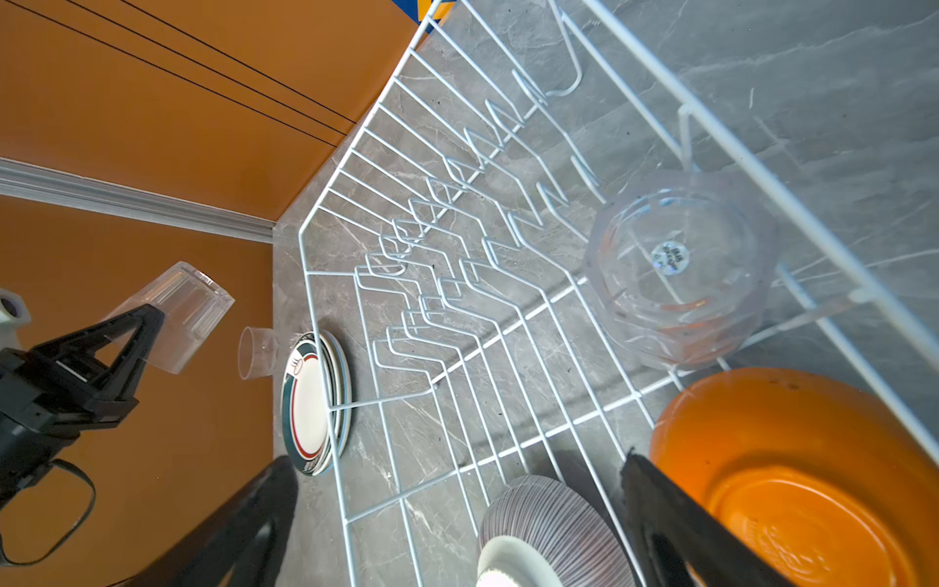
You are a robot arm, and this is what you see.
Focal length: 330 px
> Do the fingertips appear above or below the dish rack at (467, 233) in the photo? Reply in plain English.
In the photo, the fingertips are below the dish rack at (467, 233).
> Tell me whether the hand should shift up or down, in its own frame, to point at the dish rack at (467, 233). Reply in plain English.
Shift down.
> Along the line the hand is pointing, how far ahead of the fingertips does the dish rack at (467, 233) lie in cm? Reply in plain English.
About 28.4 centimetres, forward only.
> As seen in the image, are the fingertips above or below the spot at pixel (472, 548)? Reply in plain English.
The fingertips appear above the spot at pixel (472, 548) in the image.
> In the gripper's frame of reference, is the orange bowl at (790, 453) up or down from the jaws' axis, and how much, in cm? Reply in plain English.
It's 2.5 centimetres down in the gripper's frame.
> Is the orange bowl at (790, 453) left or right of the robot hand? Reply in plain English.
That's right.
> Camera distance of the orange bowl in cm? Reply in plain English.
The camera is 12.7 centimetres from the orange bowl.
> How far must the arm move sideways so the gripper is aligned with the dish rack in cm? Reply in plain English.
It comes to 1.4 centimetres right.
